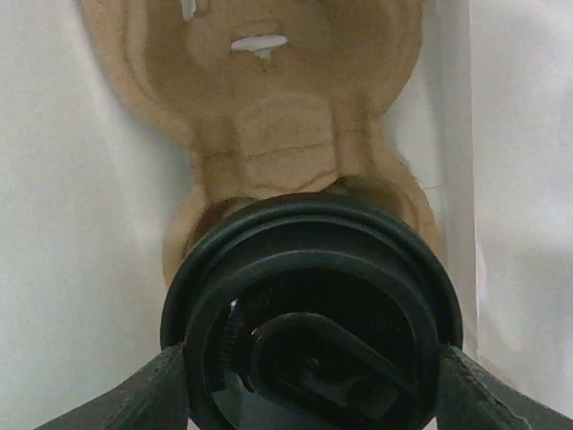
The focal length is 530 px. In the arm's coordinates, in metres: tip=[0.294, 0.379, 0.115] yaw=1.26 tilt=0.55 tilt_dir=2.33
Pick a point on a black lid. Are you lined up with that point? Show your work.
Black lid: pixel (312, 308)
Going straight down, the gripper lands at: (313, 355)
Error right in the image: about -0.002 m
Error up in the image: about 0.015 m
Image right, in the arm's axes = (cos(yaw), sin(yaw)) = (cos(1.26), sin(1.26)) = (0.306, 0.952)
Image up, in the arm's axes = (-sin(yaw), cos(yaw)) = (-0.952, 0.306)
Move = error right * image right + error up * image up = -0.002 * (0.306, 0.952) + 0.015 * (-0.952, 0.306) = (-0.015, 0.003) m
Goal = tip + move = (0.294, 0.379) + (-0.015, 0.003) = (0.279, 0.382) m
Distance to move = sqrt((-0.015)^2 + 0.003^2) = 0.015 m
Lined up (within 0.02 m)? 0.015 < 0.02, so yes
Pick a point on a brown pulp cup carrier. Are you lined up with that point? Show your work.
Brown pulp cup carrier: pixel (266, 79)
Going straight down, the gripper lands at: (313, 355)
Error right in the image: about 0.003 m
Error up in the image: about 0.070 m
Image right, in the arm's axes = (cos(yaw), sin(yaw)) = (cos(1.26), sin(1.26)) = (0.306, 0.952)
Image up, in the arm's axes = (-sin(yaw), cos(yaw)) = (-0.952, 0.306)
Move = error right * image right + error up * image up = 0.003 * (0.306, 0.952) + 0.070 * (-0.952, 0.306) = (-0.066, 0.024) m
Goal = tip + move = (0.294, 0.379) + (-0.066, 0.024) = (0.228, 0.403) m
Distance to move = sqrt((-0.066)^2 + 0.024^2) = 0.070 m
Lined up (within 0.02 m)? 0.070 >= 0.02, so no
